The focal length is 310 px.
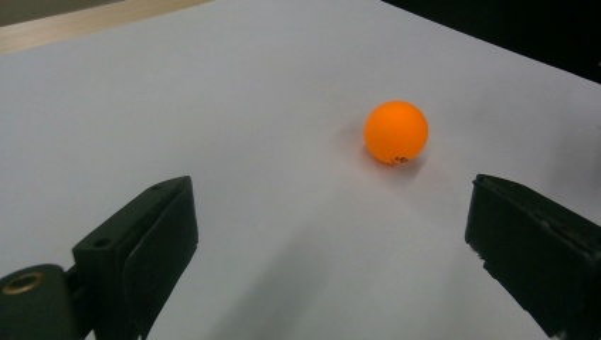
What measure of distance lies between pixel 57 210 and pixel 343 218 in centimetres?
15.1

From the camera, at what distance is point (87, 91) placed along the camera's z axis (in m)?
0.220

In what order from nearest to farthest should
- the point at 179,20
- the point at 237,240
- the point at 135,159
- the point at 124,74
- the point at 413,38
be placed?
the point at 237,240
the point at 135,159
the point at 124,74
the point at 179,20
the point at 413,38

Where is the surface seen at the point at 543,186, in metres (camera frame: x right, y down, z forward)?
(0.167, 0.012, 0.208)

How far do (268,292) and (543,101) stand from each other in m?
0.300

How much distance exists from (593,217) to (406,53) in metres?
0.204

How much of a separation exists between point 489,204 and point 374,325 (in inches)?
3.51

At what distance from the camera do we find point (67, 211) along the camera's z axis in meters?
0.157

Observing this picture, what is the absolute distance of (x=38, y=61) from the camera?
23.7 cm

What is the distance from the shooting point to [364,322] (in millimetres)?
138

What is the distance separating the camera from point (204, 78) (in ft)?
0.807

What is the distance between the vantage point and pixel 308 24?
12.98 inches

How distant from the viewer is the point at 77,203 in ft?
0.528

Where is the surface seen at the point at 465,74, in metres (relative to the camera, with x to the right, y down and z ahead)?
(0.161, -0.092, 0.296)

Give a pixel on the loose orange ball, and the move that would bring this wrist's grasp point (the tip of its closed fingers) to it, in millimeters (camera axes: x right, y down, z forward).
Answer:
(396, 132), offset (46, -28, 68)

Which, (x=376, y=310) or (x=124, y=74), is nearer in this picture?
(x=376, y=310)

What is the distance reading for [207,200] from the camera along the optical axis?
0.562 ft

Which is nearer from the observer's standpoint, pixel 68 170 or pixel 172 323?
pixel 172 323
